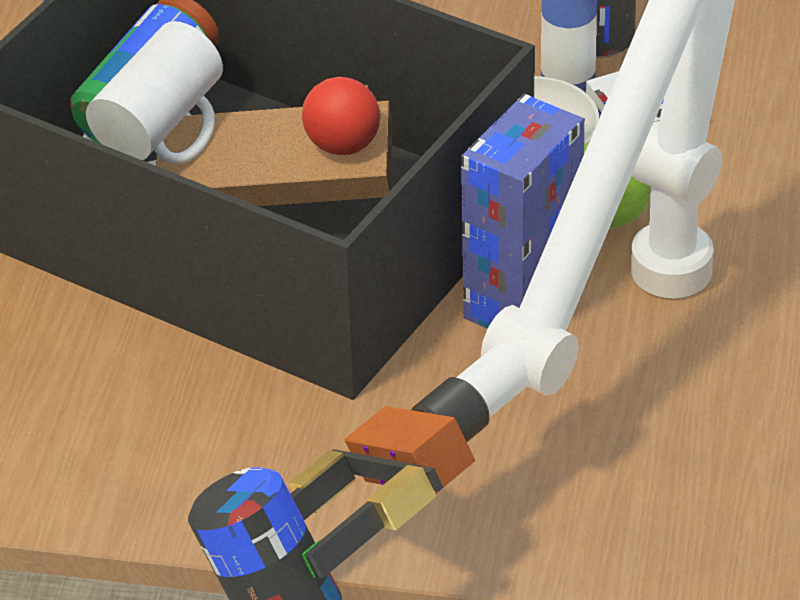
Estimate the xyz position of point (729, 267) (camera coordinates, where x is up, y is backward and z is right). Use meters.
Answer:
(0.028, -2.954, 0.285)

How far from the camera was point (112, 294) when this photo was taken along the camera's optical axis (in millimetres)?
2937

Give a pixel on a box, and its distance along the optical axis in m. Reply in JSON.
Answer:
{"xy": [514, 201], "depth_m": 2.786}

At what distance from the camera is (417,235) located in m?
2.840

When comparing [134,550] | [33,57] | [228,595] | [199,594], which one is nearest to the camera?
[228,595]

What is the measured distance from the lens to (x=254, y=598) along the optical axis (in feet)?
8.319

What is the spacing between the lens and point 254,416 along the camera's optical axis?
283.3 cm

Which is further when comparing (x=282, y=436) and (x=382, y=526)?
(x=282, y=436)

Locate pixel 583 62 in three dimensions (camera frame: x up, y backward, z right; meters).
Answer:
(0.216, -3.105, 0.167)

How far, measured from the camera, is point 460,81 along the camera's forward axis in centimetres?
298.0

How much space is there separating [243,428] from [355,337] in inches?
4.76

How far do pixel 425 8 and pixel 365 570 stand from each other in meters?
0.531

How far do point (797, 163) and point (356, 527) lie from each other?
69.8 centimetres

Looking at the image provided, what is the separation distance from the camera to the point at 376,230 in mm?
2766

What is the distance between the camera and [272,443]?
9.217ft

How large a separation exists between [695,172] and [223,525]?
0.564 m

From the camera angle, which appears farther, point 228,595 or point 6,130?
point 6,130

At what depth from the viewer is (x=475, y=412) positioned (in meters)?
2.644
